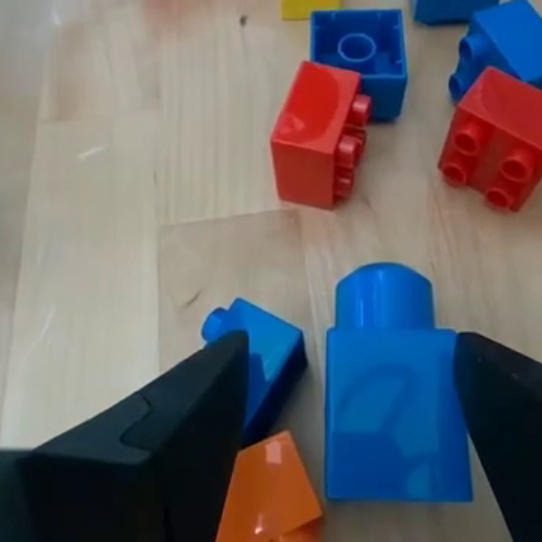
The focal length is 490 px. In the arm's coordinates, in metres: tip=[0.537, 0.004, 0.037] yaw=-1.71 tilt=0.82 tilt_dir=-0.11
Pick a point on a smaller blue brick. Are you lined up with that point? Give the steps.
Smaller blue brick: pixel (261, 354)
Spot straight below the gripper: (354, 365)
Offset right in the picture ~ -0.021 m
Offset up in the picture ~ 0.002 m
Picture right, in the arm's axes = (cos(yaw), sin(yaw)) = (cos(-1.71), sin(-1.71)) = (-0.139, -0.990)
Picture up, in the arm's axes = (-sin(yaw), cos(yaw)) = (0.990, -0.139)
Move = offset right * picture right + offset up * picture up = -0.021 * (-0.139, -0.990) + 0.002 * (0.990, -0.139) = (0.005, 0.021) m
New position = tip + move = (0.537, 0.004) + (0.005, 0.021) = (0.542, 0.025) m
Distance to move = sqrt(0.005**2 + 0.021**2) = 0.022 m
Lined up (within 0.02 m)? 0.022 >= 0.02, so no
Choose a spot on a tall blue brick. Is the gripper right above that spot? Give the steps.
Tall blue brick: pixel (393, 383)
Spot straight below the gripper: (354, 365)
Offset right in the picture ~ 0.009 m
Offset up in the picture ~ -0.005 m
Picture right, in the arm's axes = (cos(yaw), sin(yaw)) = (cos(-1.71), sin(-1.71)) = (-0.139, -0.990)
Picture up, in the arm's axes = (-sin(yaw), cos(yaw)) = (0.990, -0.139)
Move = offset right * picture right + offset up * picture up = 0.009 * (-0.139, -0.990) + (-0.005) * (0.990, -0.139) = (-0.006, -0.008) m
New position = tip + move = (0.537, 0.004) + (-0.006, -0.008) = (0.531, -0.004) m
Distance to move = sqrt((-0.006)**2 + (-0.008)**2) = 0.010 m
Lined up (within 0.02 m)? 0.010 < 0.02, so yes
